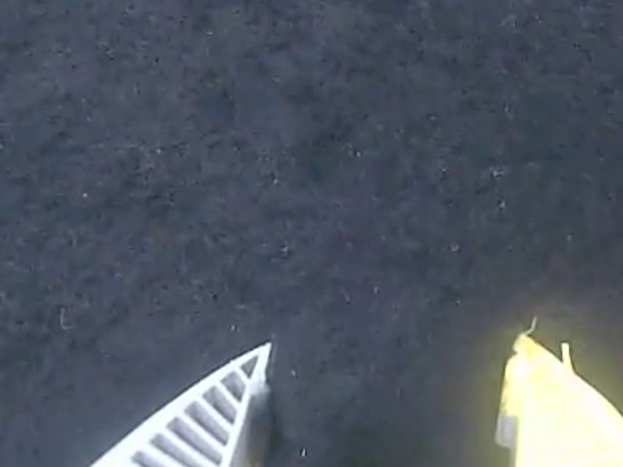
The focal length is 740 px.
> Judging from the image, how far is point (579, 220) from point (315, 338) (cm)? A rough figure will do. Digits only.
8
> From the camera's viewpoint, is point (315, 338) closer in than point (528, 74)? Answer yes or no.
yes
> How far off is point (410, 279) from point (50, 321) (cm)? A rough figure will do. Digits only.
8
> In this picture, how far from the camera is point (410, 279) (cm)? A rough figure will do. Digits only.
19
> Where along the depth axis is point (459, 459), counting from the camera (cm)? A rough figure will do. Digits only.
17
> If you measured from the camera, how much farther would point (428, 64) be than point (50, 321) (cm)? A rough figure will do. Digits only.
5
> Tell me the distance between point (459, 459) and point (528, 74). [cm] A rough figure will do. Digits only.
12
